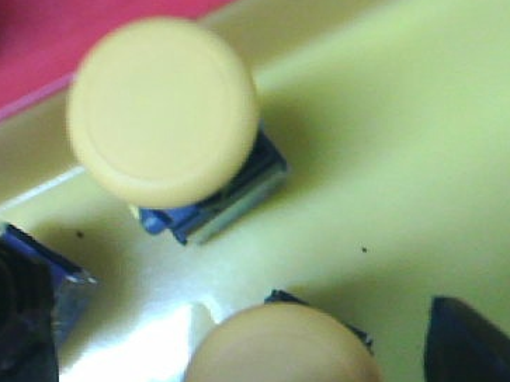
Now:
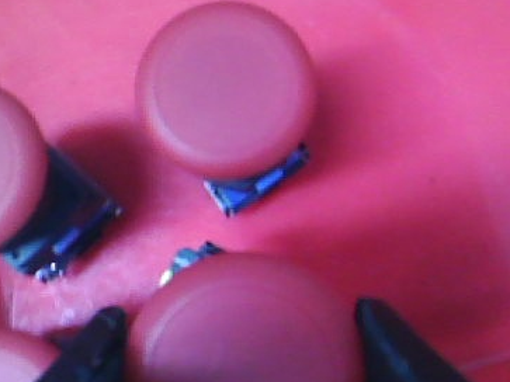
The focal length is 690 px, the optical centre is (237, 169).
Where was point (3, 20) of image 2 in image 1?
out of view
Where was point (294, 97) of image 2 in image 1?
moved
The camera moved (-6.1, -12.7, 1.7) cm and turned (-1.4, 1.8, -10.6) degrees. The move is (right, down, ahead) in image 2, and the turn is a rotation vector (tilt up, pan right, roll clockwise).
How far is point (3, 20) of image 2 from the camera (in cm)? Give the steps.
Match in image 1: out of view, so can't triangulate
Depth by eye ~ 23.1 cm
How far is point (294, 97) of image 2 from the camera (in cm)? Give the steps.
Match in image 1: it moved, so can't triangulate
Depth by eye ~ 14.4 cm
